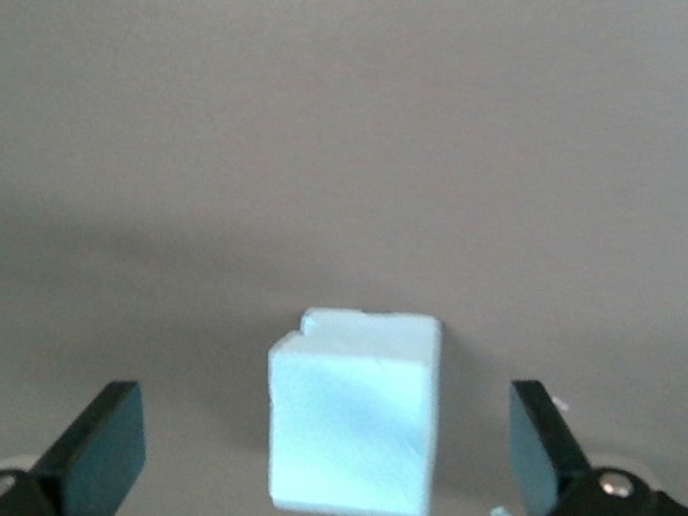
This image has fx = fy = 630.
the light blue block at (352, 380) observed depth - 9 inches
